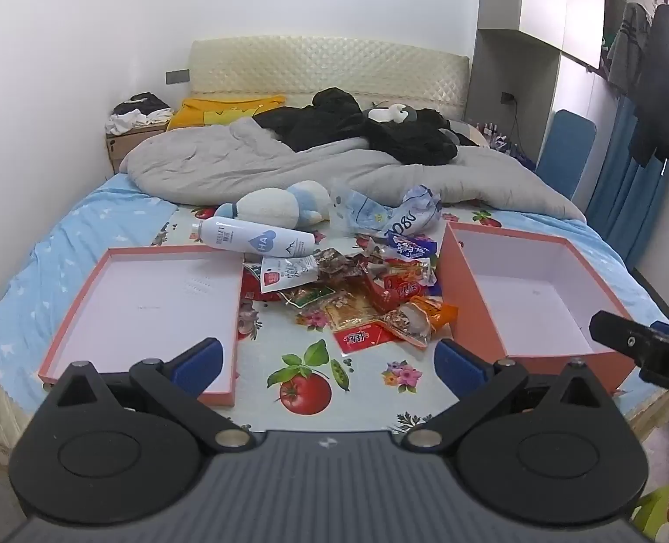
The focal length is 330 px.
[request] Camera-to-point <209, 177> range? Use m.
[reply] The depth is 0.809 m.
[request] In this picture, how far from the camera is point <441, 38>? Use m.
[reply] The depth is 1.655 m.
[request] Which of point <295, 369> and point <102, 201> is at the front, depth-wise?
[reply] Point <295, 369> sits closer.
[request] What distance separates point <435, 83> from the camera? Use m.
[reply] 1.791 m or so.
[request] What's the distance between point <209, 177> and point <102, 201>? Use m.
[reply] Straight line: 0.394 m.
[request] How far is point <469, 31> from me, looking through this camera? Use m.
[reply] Its depth is about 1.609 m.
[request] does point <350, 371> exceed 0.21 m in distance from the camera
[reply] Yes.
